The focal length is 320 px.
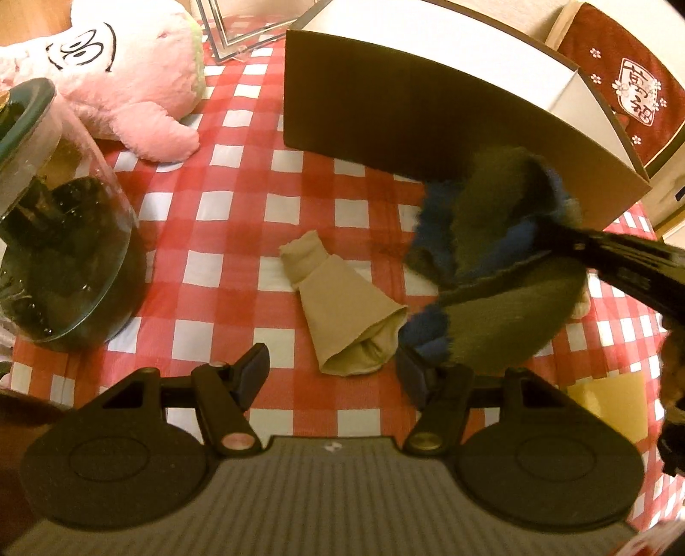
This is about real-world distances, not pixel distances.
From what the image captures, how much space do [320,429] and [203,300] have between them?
11.7 centimetres

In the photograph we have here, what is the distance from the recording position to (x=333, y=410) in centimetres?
19.2

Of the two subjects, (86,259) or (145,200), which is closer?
(86,259)

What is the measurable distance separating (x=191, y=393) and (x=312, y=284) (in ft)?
0.456

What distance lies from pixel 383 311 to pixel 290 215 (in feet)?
0.343

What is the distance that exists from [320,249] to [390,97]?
0.124 m

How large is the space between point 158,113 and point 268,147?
0.107 m

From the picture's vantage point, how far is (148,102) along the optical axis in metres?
0.189

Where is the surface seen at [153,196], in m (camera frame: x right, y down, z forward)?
(-0.161, -0.069, 0.232)

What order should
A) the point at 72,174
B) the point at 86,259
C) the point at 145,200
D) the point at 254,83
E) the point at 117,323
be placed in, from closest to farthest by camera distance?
the point at 72,174 < the point at 86,259 < the point at 117,323 < the point at 145,200 < the point at 254,83

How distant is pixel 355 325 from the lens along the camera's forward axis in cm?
19.9

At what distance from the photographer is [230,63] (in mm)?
328

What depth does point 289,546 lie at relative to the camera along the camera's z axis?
0.035 meters

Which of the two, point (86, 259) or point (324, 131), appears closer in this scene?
point (86, 259)

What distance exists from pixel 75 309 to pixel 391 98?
0.811 feet

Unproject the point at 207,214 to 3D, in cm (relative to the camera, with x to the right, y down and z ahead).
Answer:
(-10.7, -5.0, 23.4)

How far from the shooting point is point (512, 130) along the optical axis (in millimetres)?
199

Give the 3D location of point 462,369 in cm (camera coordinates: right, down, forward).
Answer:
(3.9, 3.0, 9.5)

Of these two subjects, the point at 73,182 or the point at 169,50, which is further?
the point at 169,50

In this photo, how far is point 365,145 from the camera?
0.255 meters

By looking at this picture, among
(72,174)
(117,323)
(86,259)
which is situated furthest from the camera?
(117,323)

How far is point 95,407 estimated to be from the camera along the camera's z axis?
5.9cm

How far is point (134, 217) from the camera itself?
17.8 centimetres
